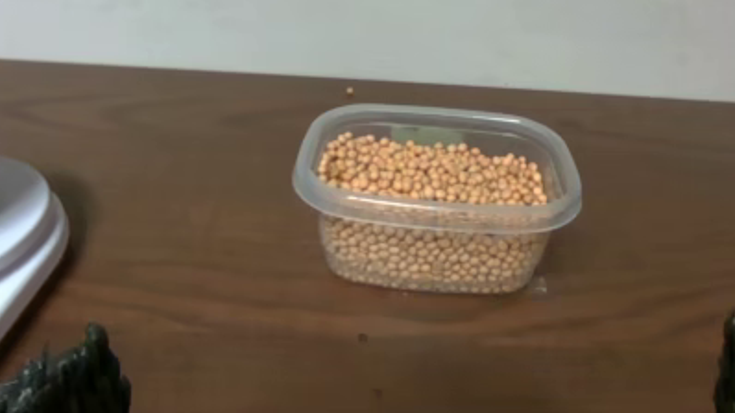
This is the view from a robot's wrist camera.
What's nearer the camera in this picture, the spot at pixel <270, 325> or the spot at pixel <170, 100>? The spot at pixel <270, 325>.
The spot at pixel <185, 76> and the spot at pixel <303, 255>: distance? 308 mm.
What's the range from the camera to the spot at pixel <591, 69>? 601 mm.
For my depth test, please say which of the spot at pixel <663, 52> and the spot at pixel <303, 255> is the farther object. The spot at pixel <663, 52>.
